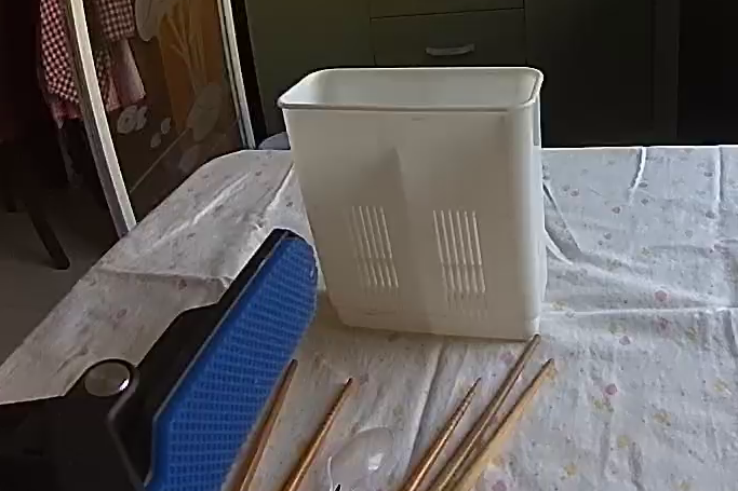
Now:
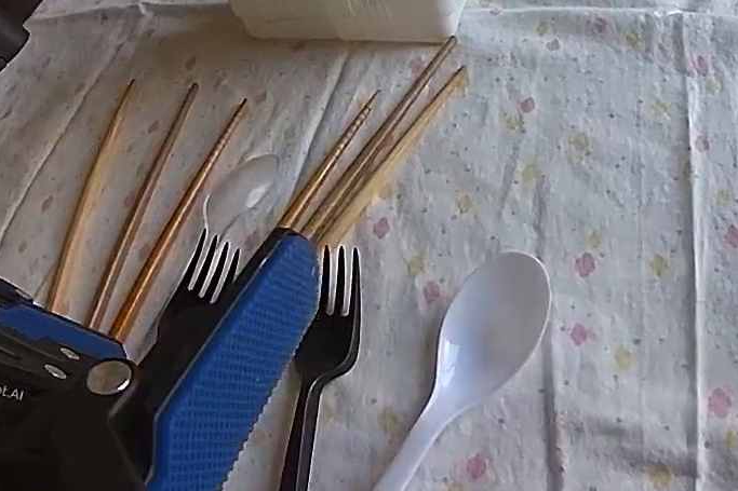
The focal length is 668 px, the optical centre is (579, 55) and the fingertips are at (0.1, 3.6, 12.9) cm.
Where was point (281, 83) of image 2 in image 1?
[382, 368]
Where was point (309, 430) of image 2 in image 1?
out of view
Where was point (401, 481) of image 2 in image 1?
out of view
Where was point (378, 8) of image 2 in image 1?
[475, 309]
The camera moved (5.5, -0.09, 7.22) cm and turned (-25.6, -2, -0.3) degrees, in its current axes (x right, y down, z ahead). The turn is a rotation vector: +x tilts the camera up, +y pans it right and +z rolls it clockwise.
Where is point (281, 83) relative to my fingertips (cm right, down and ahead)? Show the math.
Same point in image 1: (382, 368)
Lens distortion: significant, but it mostly cancels in the depth
With the camera's turn undone = (382, 368) rotated by (25.6, 2, 0.3) degrees = (424, 47)
Parallax in x = 424 - 281 = 143 px
Pixels from centre = 424 - 579 = -155 px
Depth = (focal length · move right - pixels from centre · move ahead) / parallax = (668 · 5.5 - (-155) · 7.22) / 143 = (3674 - (-1119.1)) / 143 = 4793.1 / 143 = 33.5 cm
Right of the camera ≈ -16.1 cm
Down from the camera ≈ 1.5 cm
Offset = (right, down, depth) - fingertips = (-16.1, 1.5, 33.5) - (0.1, 3.6, 12.9) = (-16.2, -2.1, 20.6) cm
Between the fingers? no
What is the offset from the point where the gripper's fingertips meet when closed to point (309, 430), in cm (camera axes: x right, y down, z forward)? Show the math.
Same point in image 1: out of view, so can't triangulate
Estimated depth ≈ 19.6 cm
Right of the camera ≈ -9.6 cm
Down from the camera ≈ 13.4 cm
Offset = (right, down, depth) - fingertips = (-9.6, 13.4, 19.6) - (0.1, 3.6, 12.9) = (-9.7, 9.8, 6.7) cm
Between the fingers? no
